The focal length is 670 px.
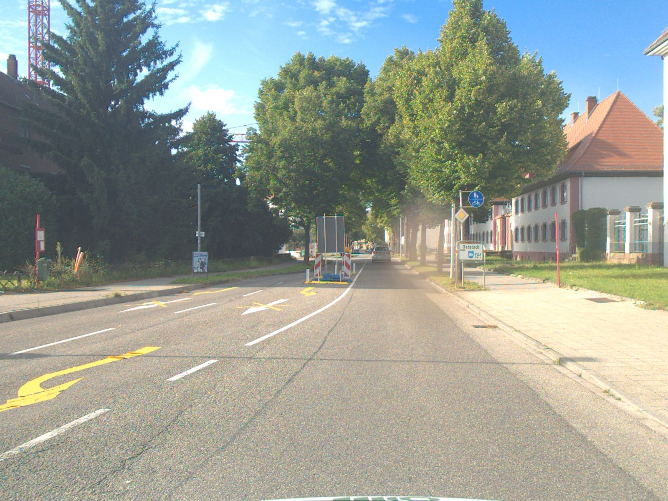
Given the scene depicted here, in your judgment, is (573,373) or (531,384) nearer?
(531,384)

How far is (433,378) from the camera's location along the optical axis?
8.30m

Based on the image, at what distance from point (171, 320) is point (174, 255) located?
918 inches

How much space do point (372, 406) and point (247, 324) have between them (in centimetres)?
731

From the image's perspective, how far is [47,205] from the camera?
107 feet

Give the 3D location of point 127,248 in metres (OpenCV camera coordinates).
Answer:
(-11.07, -0.13, 36.35)

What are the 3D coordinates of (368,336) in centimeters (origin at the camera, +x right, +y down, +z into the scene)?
(63, 151, 1238)

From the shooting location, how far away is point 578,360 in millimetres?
9445

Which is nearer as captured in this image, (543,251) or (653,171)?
(653,171)

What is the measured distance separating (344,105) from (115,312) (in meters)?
34.8

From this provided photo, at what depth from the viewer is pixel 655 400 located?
7.06 m

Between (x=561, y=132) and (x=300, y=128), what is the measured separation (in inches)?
995

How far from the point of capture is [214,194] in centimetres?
5720

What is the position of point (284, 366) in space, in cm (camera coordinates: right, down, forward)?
(-66, 147, 900)

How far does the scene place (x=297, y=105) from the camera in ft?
157

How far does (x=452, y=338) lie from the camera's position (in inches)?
481

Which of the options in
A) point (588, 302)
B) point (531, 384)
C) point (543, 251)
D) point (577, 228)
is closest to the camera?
point (531, 384)

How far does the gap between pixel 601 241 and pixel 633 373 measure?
1673 inches

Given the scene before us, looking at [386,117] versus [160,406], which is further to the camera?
[386,117]

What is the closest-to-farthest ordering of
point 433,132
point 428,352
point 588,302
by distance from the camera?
point 428,352 → point 588,302 → point 433,132

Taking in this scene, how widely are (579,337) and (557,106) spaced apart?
15.9 meters

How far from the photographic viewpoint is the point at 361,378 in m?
8.29

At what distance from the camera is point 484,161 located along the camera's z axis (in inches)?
997
